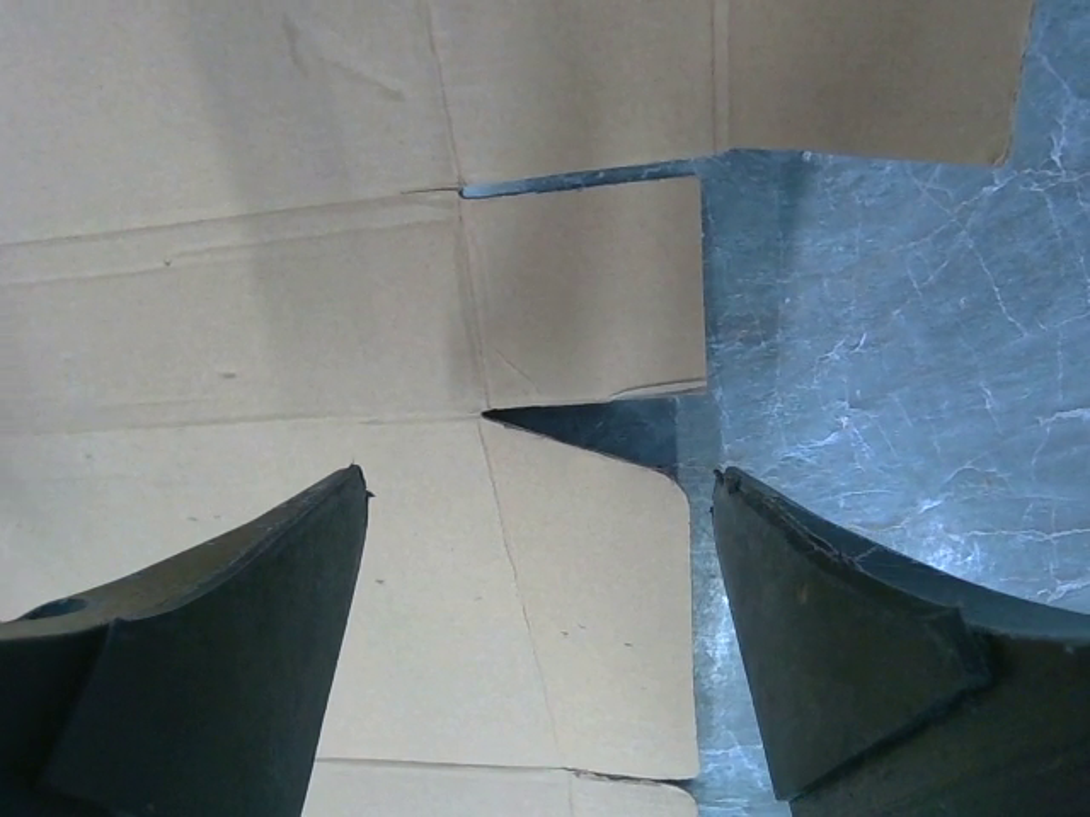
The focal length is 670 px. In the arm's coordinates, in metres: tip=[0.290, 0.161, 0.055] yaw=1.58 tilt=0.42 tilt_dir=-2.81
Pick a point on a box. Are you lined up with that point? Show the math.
Box: pixel (259, 297)
Going straight down, the gripper lands at: (559, 399)
Offset right in the picture ≈ -0.084 m
Offset up in the picture ≈ 0.027 m
Picture right, in the arm's axes = (cos(yaw), sin(yaw)) = (cos(1.58), sin(1.58)) = (-0.009, 1.000)
Picture up, in the arm's axes = (-sin(yaw), cos(yaw)) = (-1.000, -0.009)
Move = offset right · picture right + offset up · picture up = -0.084 · (-0.009, 1.000) + 0.027 · (-1.000, -0.009) = (-0.026, -0.084) m
New position = tip + move = (0.290, 0.161) + (-0.026, -0.084) = (0.264, 0.077) m
Length of the move = √((-0.026)² + (-0.084)²) = 0.088 m
Lined up (within 0.02 m)? 0.088 ≥ 0.02, so no
